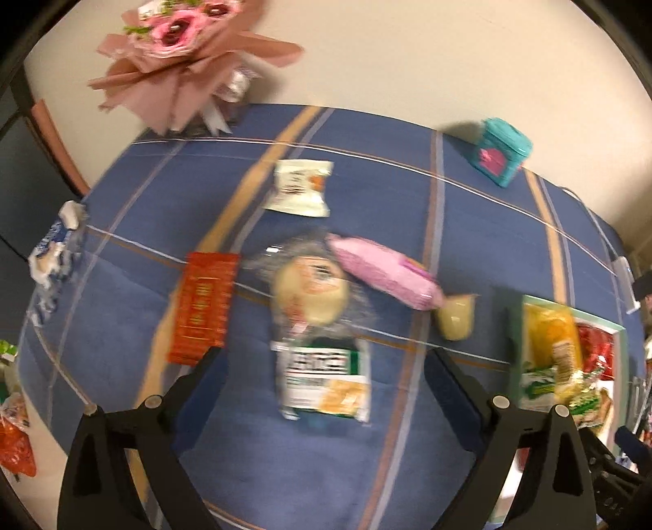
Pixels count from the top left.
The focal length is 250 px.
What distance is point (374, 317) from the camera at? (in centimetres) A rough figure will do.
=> Approx. 22 centimetres
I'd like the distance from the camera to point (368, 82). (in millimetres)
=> Approx. 324 millimetres
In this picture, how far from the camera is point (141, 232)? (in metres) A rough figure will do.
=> Approx. 0.26 metres
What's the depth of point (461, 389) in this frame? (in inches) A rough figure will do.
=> Approx. 3 inches
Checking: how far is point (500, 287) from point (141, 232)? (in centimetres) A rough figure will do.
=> Approx. 44 centimetres
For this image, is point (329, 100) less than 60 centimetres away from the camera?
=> Yes
